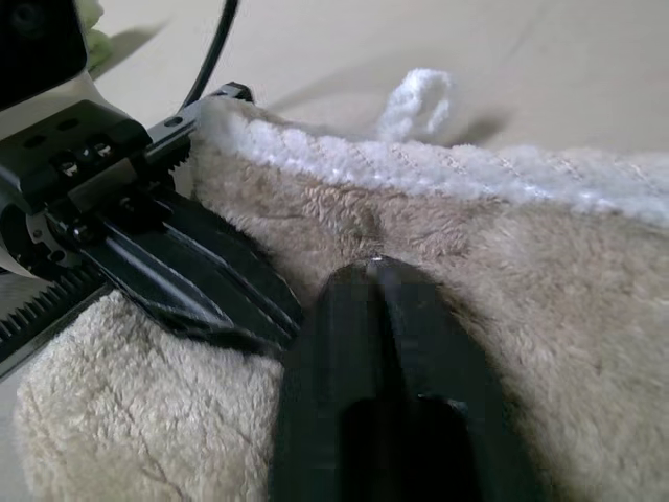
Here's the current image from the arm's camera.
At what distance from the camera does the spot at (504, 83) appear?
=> It's roughly 14.3 centimetres from the lens.
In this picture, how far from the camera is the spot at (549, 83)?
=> The depth is 13.5 centimetres.
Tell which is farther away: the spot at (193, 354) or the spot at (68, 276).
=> The spot at (68, 276) is the more distant one.
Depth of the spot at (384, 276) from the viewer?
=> Roughly 8.1 centimetres.
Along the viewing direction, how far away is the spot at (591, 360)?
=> Roughly 7.0 centimetres from the viewpoint.
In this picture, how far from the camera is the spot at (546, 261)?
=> 7.9 centimetres from the camera.
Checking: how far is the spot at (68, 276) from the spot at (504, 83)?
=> Looks like 15.3 centimetres.
